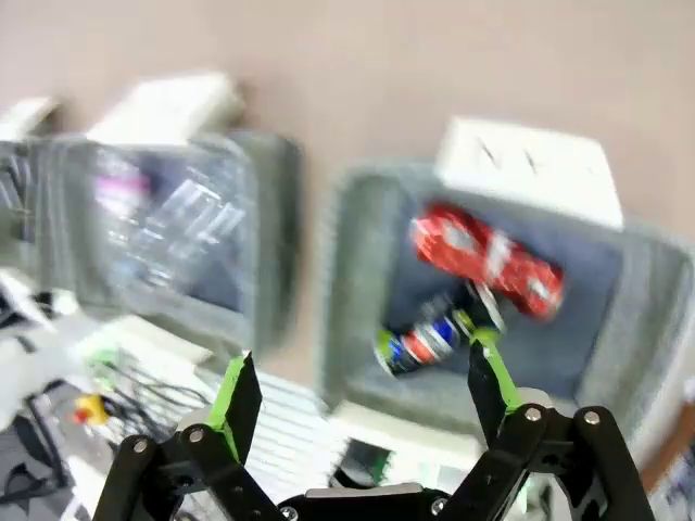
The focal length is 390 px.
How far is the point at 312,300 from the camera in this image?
1.337ft

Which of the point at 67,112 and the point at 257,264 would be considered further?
the point at 67,112

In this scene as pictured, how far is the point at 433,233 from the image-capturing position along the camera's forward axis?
0.319 meters

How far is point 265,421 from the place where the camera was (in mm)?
462

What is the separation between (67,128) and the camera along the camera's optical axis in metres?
0.457

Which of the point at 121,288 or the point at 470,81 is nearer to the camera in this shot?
the point at 470,81

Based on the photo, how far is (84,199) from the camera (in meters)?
0.403

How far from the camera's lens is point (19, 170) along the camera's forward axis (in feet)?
1.548

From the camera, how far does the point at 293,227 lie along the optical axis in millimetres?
381

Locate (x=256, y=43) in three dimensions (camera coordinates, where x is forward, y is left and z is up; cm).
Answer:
(35.7, 9.9, 23.2)

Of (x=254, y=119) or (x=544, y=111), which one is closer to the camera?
(x=544, y=111)

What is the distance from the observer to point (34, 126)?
1.349 feet

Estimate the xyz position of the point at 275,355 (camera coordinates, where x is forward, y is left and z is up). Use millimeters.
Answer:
(437, 87, -100)

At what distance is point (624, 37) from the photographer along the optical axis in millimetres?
258

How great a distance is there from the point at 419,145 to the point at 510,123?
0.086m

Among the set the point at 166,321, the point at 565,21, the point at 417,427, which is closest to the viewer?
the point at 565,21

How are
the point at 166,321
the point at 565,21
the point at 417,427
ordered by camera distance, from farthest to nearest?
1. the point at 166,321
2. the point at 417,427
3. the point at 565,21

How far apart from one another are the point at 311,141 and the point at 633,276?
1.080ft

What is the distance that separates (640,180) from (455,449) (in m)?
0.312

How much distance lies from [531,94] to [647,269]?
185mm

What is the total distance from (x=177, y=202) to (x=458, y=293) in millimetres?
325

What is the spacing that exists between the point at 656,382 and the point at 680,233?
5.98 inches

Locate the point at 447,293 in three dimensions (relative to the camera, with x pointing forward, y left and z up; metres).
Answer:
(0.357, -0.089, -0.024)
